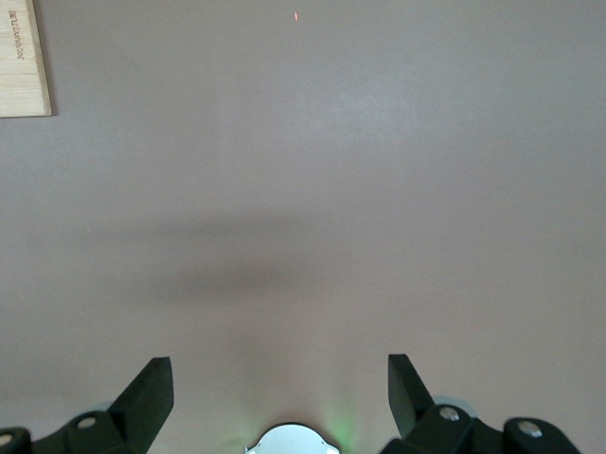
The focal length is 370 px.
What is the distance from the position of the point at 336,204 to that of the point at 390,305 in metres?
0.212

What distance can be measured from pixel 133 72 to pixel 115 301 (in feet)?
1.330

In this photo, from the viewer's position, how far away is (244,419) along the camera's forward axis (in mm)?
719

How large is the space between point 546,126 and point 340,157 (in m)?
0.346

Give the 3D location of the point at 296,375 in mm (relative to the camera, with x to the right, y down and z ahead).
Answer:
(-16, 282, 699)

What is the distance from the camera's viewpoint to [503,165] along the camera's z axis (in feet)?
2.023

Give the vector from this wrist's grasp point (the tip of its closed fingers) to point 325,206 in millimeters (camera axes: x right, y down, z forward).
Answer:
(45, -98, 471)

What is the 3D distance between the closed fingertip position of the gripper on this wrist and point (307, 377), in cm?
58.2

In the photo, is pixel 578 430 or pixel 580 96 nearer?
pixel 580 96

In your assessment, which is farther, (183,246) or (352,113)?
(183,246)

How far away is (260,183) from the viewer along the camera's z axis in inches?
24.74

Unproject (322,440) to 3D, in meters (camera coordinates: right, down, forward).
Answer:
(0.034, 0.419, 0.718)

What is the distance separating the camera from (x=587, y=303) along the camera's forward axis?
66.2 centimetres

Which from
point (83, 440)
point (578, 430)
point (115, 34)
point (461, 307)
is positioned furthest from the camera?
point (578, 430)

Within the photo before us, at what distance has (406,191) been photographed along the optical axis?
62.8 centimetres

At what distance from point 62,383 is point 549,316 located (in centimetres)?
93.7

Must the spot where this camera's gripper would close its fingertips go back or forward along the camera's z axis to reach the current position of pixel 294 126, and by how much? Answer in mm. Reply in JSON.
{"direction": "forward", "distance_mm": 445}

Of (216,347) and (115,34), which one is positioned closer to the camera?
(115,34)

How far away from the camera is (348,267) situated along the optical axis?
2.151ft

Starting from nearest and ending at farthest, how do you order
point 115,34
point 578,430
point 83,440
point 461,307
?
point 83,440 → point 115,34 → point 461,307 → point 578,430

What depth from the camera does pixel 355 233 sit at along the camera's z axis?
25.33 inches

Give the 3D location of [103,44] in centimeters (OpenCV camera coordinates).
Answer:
(-32.7, -29.9, 58.9)

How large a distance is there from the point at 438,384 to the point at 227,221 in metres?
0.504

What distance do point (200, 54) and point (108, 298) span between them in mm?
463

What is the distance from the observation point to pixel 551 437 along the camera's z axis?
92mm

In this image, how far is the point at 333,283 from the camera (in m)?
0.662

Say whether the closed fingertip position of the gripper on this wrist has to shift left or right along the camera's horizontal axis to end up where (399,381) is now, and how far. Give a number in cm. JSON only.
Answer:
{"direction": "right", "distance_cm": 4.5}
